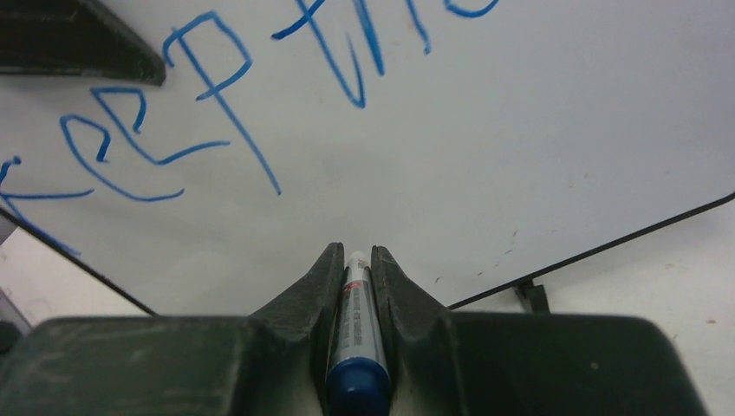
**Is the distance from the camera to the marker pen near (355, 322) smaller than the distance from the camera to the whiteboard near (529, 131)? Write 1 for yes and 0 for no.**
1

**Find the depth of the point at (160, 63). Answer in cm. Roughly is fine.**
around 18cm

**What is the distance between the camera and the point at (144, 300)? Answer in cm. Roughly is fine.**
around 27cm

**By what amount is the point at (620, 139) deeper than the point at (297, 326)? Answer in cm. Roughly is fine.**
around 16cm

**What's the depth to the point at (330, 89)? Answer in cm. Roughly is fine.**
around 19cm

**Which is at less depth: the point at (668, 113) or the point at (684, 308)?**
the point at (668, 113)

